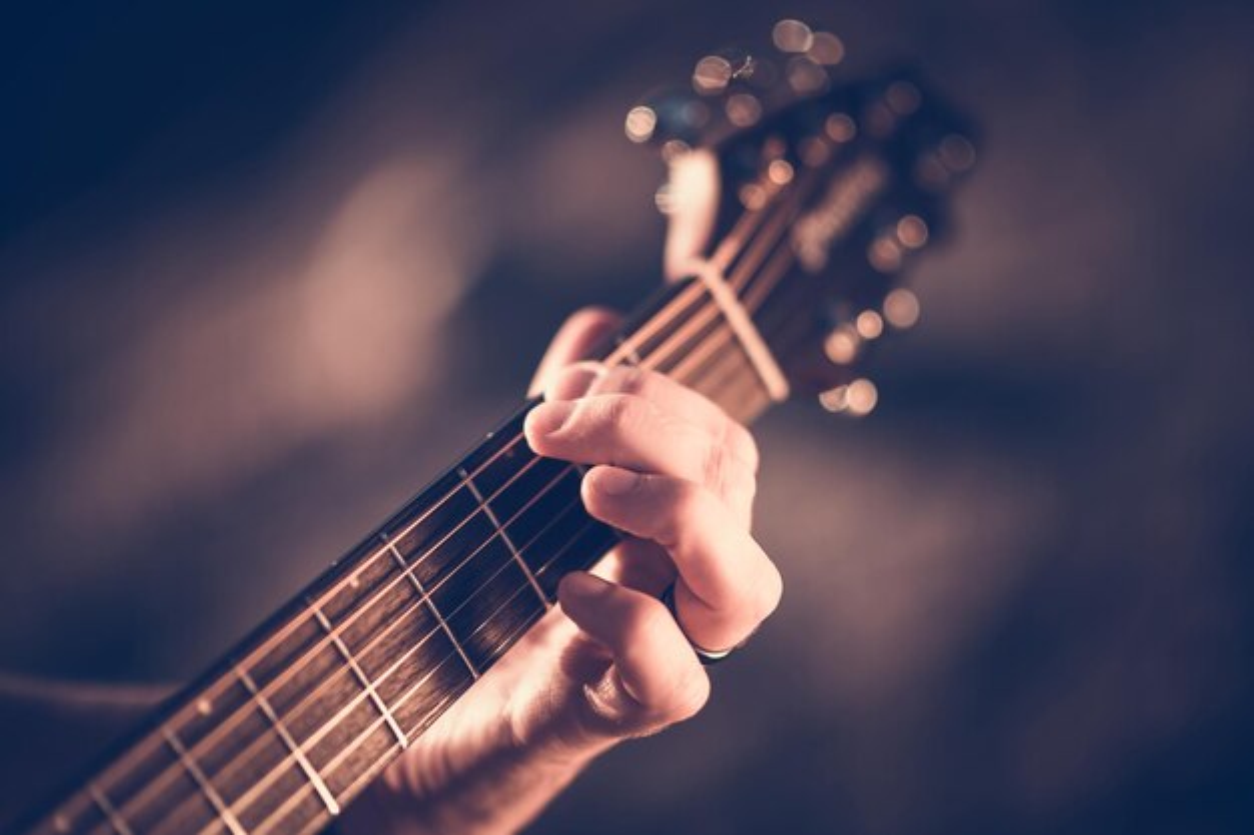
**Question:** Estimate the distance from the camera to the headstock. [cm] Round it.
**Answer:** 40

